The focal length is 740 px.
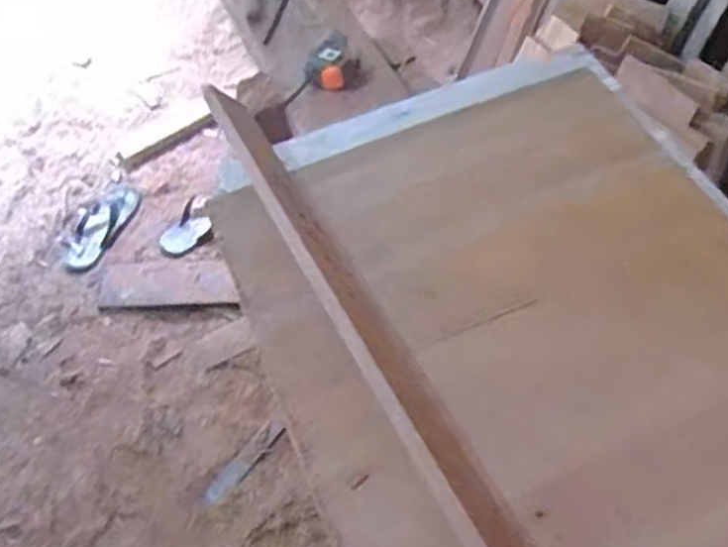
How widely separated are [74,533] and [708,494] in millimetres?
1196

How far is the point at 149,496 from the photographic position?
149.1cm

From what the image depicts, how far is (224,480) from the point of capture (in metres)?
1.50

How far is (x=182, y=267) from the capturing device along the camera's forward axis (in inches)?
70.67

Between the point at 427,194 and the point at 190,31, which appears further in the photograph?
the point at 190,31

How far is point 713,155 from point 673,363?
657mm

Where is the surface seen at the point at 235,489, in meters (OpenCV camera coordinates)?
(-0.257, 0.429, 1.482)

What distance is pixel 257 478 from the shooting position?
149.5 cm

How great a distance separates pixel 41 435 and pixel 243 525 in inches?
19.00

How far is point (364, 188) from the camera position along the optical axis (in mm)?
908

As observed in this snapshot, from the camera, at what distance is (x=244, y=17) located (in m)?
1.15

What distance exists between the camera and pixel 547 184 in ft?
2.96

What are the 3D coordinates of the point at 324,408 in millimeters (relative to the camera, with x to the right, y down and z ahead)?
(-38, 129, 710)

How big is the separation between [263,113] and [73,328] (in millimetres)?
908

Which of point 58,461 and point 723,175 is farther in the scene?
point 58,461

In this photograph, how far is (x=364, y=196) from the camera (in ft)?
2.95

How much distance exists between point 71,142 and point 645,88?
1.53 meters

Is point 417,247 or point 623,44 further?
point 623,44

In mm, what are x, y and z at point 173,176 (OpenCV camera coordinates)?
(-508, -258, 1989)

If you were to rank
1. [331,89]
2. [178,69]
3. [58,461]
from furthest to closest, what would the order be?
[178,69] > [58,461] > [331,89]

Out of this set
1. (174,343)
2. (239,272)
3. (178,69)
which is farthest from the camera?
(178,69)

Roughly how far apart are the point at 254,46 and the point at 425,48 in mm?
1246

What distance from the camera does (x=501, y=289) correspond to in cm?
81.3
